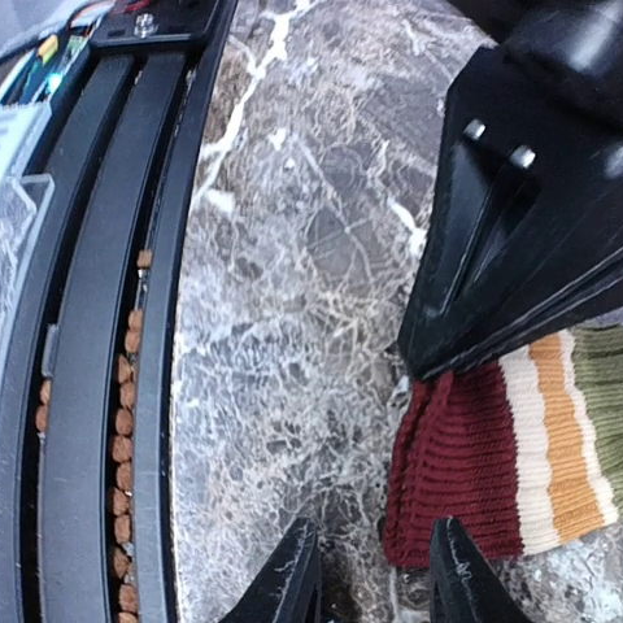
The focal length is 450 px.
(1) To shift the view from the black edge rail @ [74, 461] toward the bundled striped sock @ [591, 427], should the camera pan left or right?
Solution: Right.
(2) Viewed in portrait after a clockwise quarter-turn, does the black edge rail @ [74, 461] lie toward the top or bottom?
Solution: Top.
